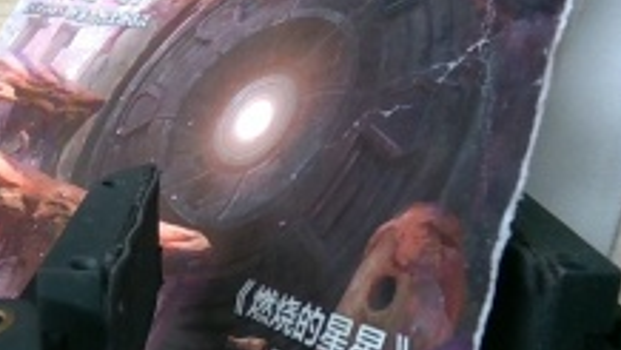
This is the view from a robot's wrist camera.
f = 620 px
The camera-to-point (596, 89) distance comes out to 0.12 m.
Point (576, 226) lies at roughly 0.11 m from the camera.
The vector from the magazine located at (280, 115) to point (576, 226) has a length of 0.06 m.
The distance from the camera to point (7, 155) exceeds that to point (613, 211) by 0.06 m.
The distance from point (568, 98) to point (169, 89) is 0.09 m.
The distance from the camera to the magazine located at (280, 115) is 0.12 m.
